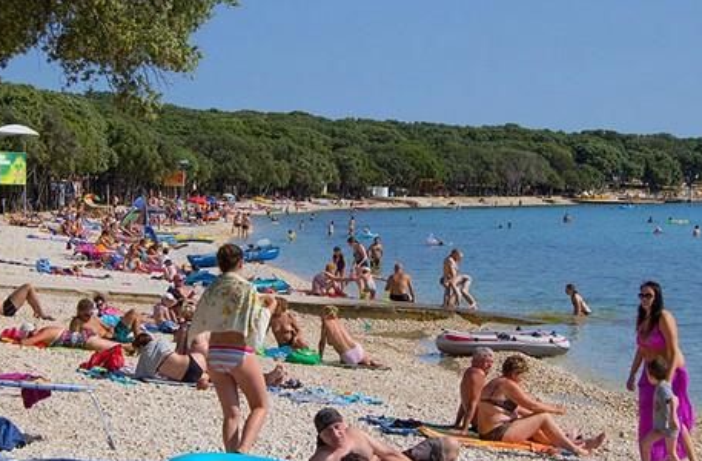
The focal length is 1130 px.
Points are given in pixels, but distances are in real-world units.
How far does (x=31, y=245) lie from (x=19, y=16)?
2492 cm

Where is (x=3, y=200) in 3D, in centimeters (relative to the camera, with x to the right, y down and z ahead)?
(-1985, -172, 6536)

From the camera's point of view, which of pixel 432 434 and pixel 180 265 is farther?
pixel 180 265

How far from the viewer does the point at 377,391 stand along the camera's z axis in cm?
1399

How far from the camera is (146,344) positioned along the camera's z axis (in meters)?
12.6

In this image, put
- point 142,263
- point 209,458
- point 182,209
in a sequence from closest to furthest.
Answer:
point 209,458, point 142,263, point 182,209

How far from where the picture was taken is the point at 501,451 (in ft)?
33.5

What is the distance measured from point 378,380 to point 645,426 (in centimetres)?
577

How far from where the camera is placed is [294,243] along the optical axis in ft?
199

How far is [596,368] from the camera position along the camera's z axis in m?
18.9

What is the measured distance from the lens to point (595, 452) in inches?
428

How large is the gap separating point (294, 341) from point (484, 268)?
3173 cm

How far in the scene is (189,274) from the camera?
96.3ft

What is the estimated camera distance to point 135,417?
972cm

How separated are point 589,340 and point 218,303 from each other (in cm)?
1646

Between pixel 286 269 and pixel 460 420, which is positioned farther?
pixel 286 269

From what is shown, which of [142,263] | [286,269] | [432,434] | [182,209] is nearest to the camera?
[432,434]

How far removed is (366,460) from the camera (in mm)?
7061

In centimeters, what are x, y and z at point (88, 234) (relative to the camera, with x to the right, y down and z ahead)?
(-1049, 15, 4555)

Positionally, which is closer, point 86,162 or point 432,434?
point 432,434

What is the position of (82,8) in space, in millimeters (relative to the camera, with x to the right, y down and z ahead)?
(-3290, -2720, 13895)

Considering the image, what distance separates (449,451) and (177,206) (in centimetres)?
7078

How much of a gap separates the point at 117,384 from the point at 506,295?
23.6 meters
